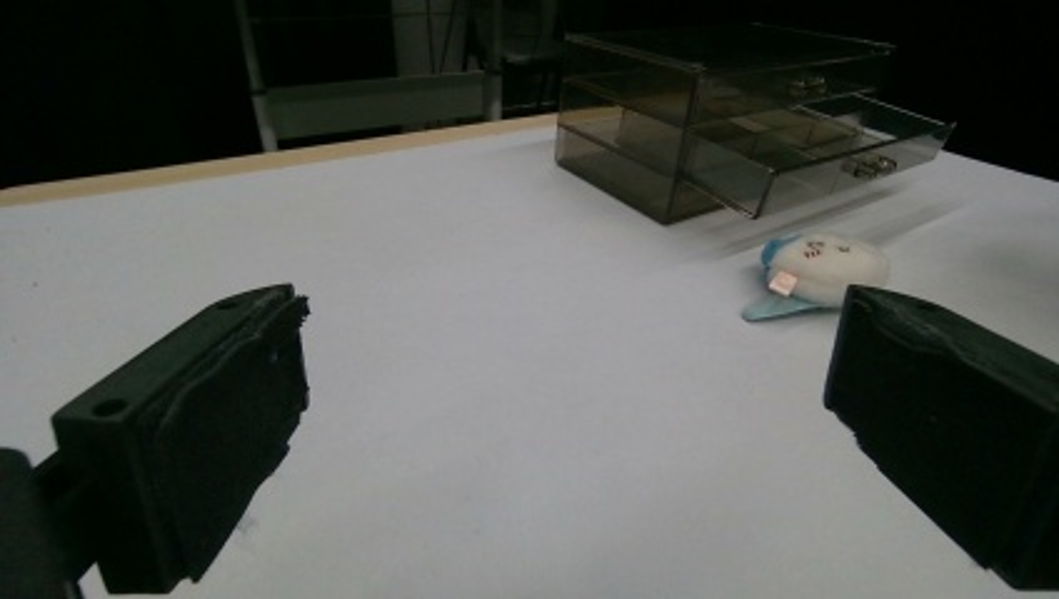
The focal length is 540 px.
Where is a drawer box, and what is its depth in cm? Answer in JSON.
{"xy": [753, 133], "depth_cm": 38.1}
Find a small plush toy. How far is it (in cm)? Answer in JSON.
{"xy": [817, 263], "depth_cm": 28.7}
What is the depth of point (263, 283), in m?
0.296
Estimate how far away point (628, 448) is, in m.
0.217
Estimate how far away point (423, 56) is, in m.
2.091
